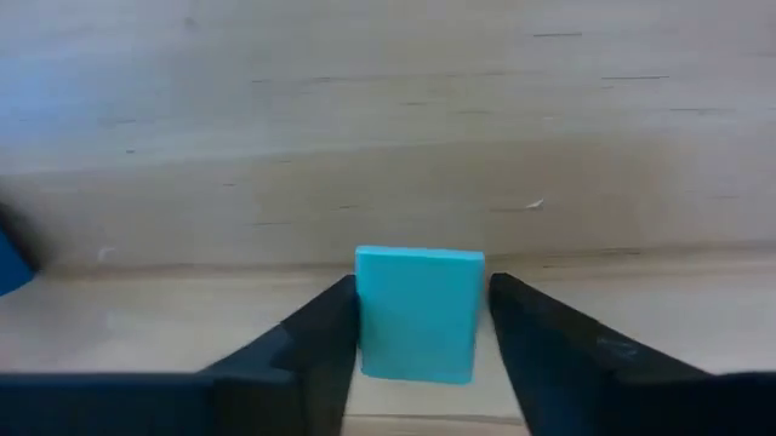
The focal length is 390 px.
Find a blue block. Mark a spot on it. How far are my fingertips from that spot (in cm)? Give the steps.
Where the fingertips would meet: pixel (427, 290), depth ≈ 11.0 cm
Blue block: pixel (418, 284), depth ≈ 8.9 cm
Forward = object depth - fingertip depth = 8.9 - 11.0 = -2.1 cm
Right of the fingertips ≈ -0.4 cm
Down from the fingertips ≈ -0.5 cm
Distance = √(forward² + right² + down²) = √((-2.1)² + (-0.4)² + (-0.5)²) = 2.2 cm
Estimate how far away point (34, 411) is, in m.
0.036
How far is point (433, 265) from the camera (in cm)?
8.7
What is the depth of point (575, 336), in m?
0.069
